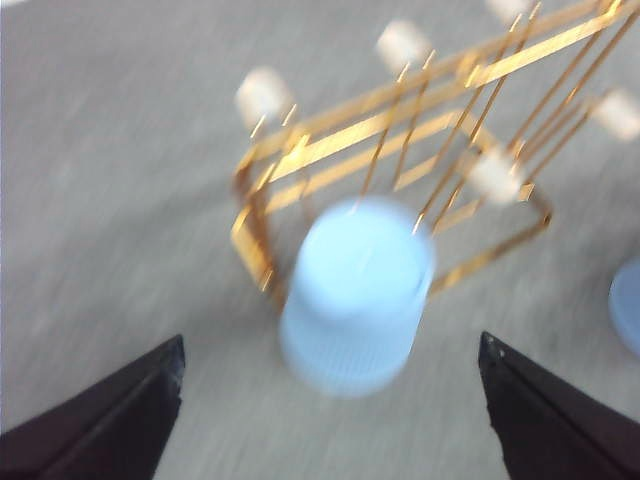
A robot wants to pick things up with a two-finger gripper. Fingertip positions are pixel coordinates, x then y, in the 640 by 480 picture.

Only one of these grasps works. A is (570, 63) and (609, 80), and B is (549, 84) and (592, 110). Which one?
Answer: A

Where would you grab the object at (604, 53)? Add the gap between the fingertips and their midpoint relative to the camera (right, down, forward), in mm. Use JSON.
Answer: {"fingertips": [[581, 61], [605, 75]], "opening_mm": 27, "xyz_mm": [252, -166, 442]}

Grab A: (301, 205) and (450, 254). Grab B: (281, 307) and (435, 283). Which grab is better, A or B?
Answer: B

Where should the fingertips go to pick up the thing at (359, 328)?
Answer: [[275, 275], [436, 324]]

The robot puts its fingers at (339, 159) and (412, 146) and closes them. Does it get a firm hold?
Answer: No

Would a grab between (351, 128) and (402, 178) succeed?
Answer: Yes

